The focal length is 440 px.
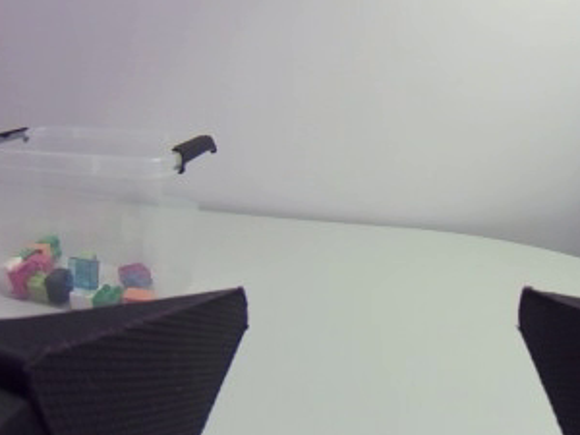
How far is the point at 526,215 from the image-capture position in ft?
2.515

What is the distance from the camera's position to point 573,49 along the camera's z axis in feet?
2.156

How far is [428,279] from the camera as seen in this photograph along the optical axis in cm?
57.3

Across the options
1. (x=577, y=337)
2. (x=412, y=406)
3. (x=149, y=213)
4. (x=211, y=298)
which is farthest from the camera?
(x=149, y=213)

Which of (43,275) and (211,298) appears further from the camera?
(43,275)

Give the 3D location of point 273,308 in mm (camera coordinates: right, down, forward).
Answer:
(-21, 103, 494)

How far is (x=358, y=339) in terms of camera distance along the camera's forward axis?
1.427 ft

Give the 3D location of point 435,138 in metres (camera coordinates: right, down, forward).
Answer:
(0.260, -0.143, 0.751)

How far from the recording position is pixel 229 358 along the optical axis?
9.8cm

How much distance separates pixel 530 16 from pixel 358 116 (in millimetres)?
378

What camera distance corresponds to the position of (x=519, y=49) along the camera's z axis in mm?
678

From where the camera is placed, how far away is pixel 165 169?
374 mm

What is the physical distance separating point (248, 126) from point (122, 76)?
0.932ft

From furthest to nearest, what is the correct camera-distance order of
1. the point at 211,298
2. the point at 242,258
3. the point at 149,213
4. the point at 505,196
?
the point at 505,196, the point at 242,258, the point at 149,213, the point at 211,298

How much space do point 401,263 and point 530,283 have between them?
0.192 metres

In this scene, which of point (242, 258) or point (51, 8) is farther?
point (51, 8)

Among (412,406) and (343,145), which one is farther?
(343,145)

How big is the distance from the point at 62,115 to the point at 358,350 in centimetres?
78.5

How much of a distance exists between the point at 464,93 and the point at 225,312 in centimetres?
74.4

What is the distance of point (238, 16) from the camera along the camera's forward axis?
73.7 centimetres

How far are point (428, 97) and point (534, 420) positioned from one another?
58.6 centimetres

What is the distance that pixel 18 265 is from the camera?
0.437 metres

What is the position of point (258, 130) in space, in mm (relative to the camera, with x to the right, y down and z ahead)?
(-61, -157, 794)
